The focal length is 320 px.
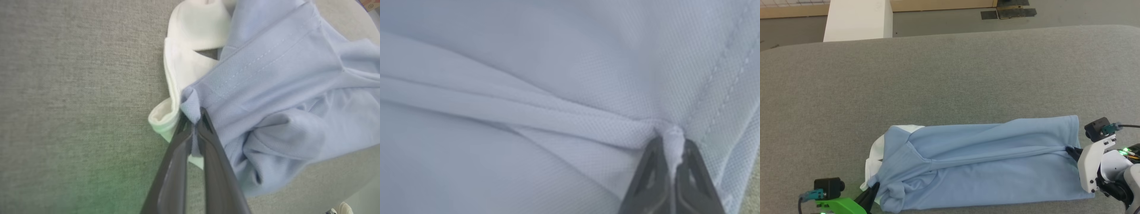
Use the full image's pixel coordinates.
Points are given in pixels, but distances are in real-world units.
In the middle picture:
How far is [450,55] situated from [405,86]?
0.018 m

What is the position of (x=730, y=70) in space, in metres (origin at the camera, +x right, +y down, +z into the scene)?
(0.050, -0.012, 0.093)

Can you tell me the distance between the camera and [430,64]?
0.391 ft

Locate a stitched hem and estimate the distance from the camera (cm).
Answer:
(746,51), 9.3 cm

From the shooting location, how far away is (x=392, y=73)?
12.2 centimetres

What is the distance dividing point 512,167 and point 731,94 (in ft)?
0.242

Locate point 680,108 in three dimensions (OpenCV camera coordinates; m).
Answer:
(0.034, 0.000, 0.097)

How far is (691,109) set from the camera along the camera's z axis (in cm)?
9.6

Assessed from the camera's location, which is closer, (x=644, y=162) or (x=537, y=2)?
(x=644, y=162)

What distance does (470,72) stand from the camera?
0.380ft

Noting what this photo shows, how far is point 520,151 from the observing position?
4.40 inches

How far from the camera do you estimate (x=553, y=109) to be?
10.8 centimetres

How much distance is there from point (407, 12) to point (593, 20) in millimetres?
62

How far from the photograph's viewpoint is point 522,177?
0.111 meters

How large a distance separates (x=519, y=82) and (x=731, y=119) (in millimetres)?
68

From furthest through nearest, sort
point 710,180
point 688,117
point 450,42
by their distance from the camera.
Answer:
point 450,42 → point 688,117 → point 710,180

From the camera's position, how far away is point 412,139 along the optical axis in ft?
0.397

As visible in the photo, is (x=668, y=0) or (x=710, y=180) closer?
(x=710, y=180)
